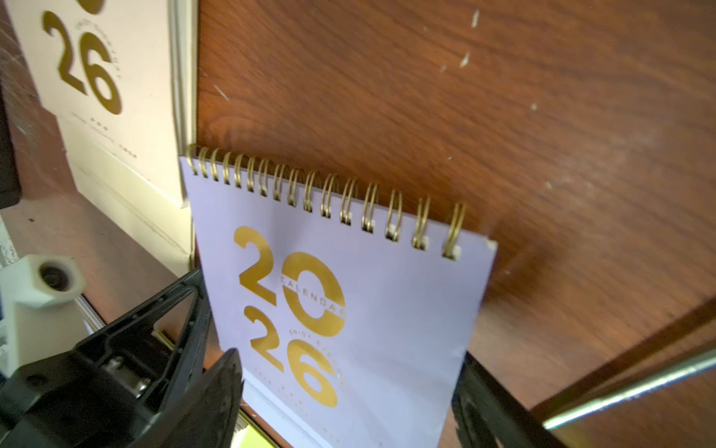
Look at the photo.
Question: Which object lies further away from the lens, pixel (137, 400) or pixel (495, 308)?
Answer: pixel (137, 400)

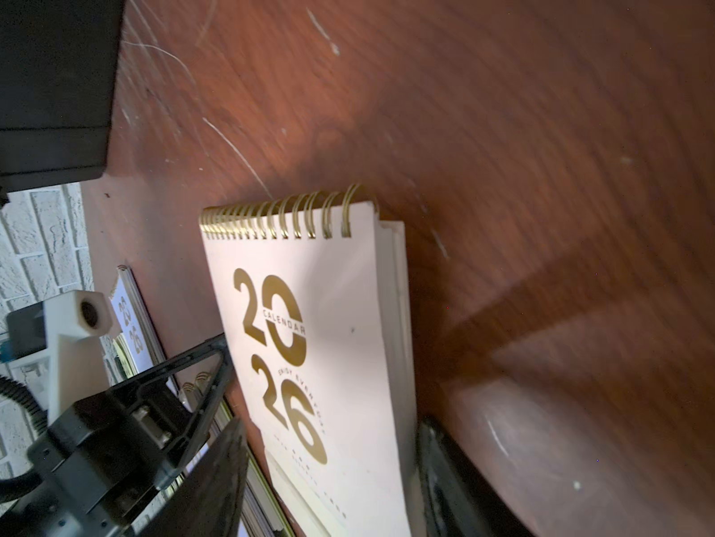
Question: Which object lies further away from the lens, pixel (427, 270) or pixel (68, 142)?
Answer: pixel (68, 142)

